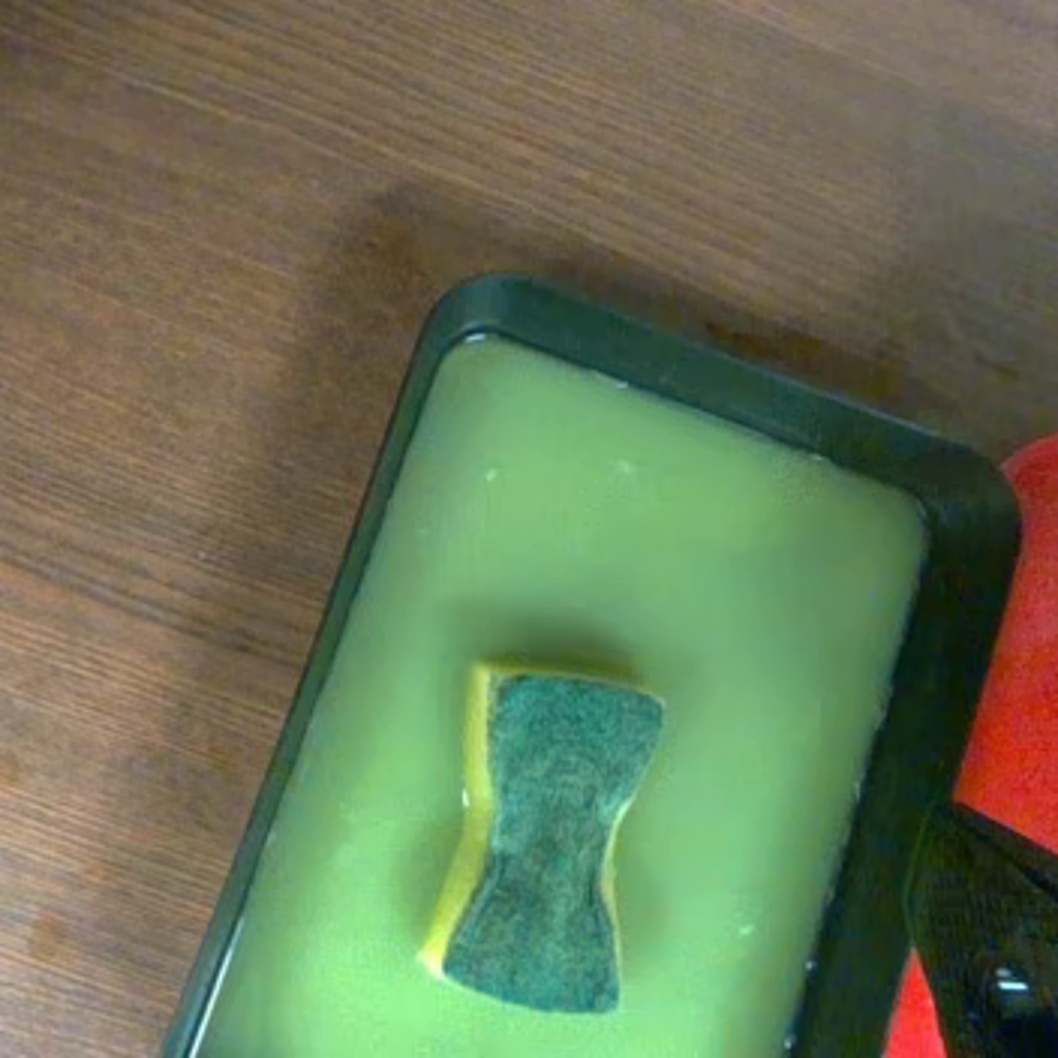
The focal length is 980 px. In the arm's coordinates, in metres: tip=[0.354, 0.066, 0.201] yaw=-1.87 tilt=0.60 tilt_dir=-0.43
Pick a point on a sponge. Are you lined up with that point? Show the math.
Sponge: at (560, 728)
Going straight down, the gripper lands at: (374, 724)
Offset right in the image ≈ 0.052 m
Offset up in the image ≈ 0.001 m
Image right, in the arm's axes = (cos(yaw), sin(yaw)) = (cos(-1.87), sin(-1.87)) = (-0.295, -0.956)
Image up, in the arm's axes = (-sin(yaw), cos(yaw)) = (0.956, -0.295)
Move = offset right × image right + offset up × image up = 0.052 × (-0.295, -0.956) + 0.001 × (0.956, -0.295) = (-0.014, -0.050) m
Target = tip + move = (0.354, 0.066) + (-0.014, -0.050) = (0.340, 0.016) m
Distance to move = √((-0.014)² + (-0.050)²) = 0.052 m
Lined up (within 0.02 m)? 0.052 ≥ 0.02, so no
